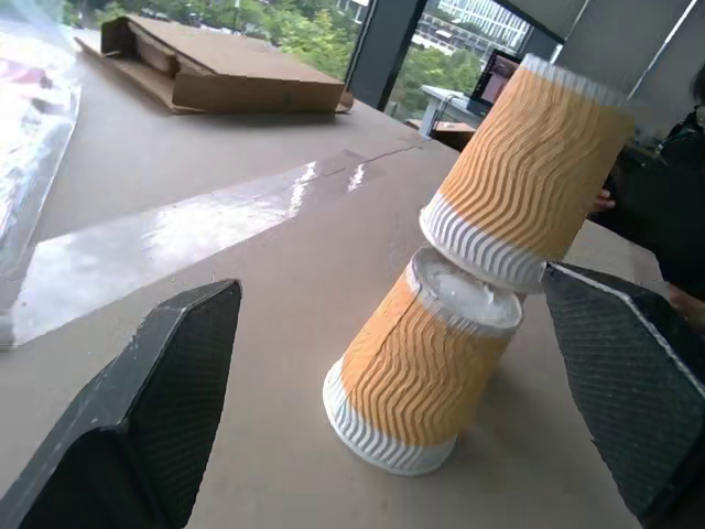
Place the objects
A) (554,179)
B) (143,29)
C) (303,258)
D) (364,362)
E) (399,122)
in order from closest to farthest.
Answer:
1. (554,179)
2. (364,362)
3. (303,258)
4. (143,29)
5. (399,122)

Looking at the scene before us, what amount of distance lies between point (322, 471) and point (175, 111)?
390 millimetres

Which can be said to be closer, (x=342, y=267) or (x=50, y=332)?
(x=50, y=332)

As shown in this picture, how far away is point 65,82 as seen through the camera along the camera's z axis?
0.373m

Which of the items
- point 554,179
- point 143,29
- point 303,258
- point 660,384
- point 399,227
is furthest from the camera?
point 143,29

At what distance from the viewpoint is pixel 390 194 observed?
43.5 centimetres

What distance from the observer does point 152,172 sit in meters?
0.312

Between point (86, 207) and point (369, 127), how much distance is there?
1.532ft

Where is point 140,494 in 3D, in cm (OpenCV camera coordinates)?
(-3.0, 3.2, 6.0)

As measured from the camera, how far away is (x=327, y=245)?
0.308m

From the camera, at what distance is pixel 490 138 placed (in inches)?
6.15

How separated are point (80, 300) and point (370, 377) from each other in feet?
0.429

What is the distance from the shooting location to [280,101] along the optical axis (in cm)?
53.2

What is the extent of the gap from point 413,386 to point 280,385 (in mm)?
59

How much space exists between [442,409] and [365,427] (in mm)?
32

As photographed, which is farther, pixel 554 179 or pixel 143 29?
pixel 143 29

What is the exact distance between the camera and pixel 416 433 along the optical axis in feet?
0.572

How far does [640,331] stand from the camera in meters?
0.068

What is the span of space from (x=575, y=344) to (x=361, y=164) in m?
0.418

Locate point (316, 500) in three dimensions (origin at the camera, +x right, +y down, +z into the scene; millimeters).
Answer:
(-12, 82, 150)

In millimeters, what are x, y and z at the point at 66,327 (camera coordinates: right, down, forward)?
(-116, 25, 175)

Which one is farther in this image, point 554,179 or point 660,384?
point 554,179

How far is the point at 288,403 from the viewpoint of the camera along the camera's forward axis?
181 mm
